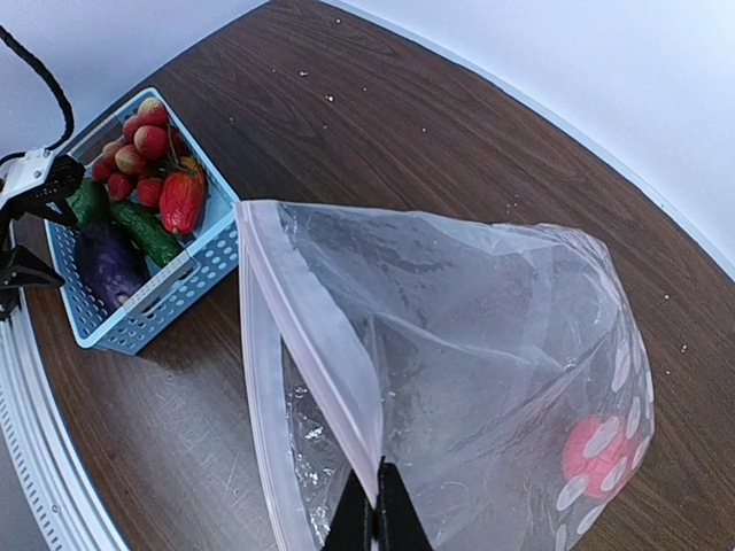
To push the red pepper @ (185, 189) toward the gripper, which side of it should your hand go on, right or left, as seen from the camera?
left
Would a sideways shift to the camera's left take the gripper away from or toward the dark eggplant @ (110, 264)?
toward
